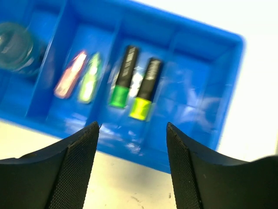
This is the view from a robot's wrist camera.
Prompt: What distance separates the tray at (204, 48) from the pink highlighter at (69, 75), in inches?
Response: 8.6

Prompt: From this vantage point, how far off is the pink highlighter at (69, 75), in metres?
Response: 0.277

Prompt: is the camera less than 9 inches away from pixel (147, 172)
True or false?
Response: False.

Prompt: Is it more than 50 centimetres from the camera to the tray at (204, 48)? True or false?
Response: False.

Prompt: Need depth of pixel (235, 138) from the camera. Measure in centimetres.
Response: 29.7

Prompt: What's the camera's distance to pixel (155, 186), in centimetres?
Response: 29.1

